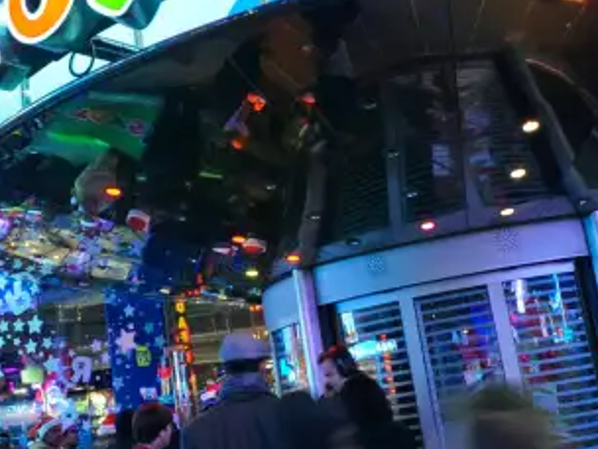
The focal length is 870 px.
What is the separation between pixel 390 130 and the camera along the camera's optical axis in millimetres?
6052

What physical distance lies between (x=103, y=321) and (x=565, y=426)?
8096 mm

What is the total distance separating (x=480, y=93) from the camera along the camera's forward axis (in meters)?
5.68

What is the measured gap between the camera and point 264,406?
13.8 ft

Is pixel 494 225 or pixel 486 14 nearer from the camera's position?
pixel 486 14

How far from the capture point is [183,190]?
6912 millimetres

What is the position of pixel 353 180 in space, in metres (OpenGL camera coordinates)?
(0.42, 0.33, -6.42)

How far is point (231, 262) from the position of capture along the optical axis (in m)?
8.73

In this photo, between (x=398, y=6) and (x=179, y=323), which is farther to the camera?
(x=179, y=323)

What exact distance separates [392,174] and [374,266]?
97 cm

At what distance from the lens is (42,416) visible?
12.8 meters

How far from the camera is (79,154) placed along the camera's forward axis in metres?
6.15

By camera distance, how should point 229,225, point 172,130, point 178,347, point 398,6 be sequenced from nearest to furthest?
point 398,6
point 172,130
point 229,225
point 178,347

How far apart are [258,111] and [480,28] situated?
5.15ft

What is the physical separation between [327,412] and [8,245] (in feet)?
17.9

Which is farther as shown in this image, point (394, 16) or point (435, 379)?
point (435, 379)

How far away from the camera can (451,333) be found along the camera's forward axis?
676cm

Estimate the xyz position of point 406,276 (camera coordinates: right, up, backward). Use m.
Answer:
(0.87, -0.41, -6.87)

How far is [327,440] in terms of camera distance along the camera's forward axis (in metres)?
3.74

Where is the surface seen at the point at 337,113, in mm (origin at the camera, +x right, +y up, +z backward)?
(276, 755, -5903)

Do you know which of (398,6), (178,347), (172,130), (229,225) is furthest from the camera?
(178,347)

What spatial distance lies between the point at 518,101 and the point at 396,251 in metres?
1.75

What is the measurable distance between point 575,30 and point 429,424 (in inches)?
127
